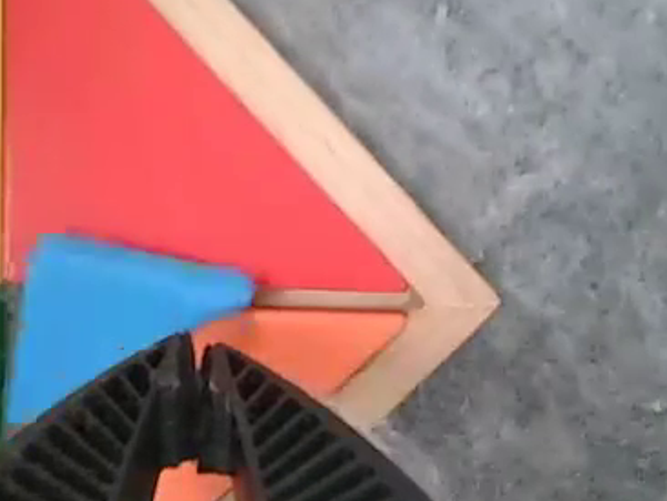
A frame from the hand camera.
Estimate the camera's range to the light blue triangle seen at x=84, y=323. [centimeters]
13.5

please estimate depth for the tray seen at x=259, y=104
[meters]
0.140

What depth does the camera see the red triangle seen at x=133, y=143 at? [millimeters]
136

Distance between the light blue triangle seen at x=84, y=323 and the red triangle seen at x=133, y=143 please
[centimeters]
3.2

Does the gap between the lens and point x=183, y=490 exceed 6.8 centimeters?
Yep.

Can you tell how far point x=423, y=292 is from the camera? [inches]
5.8

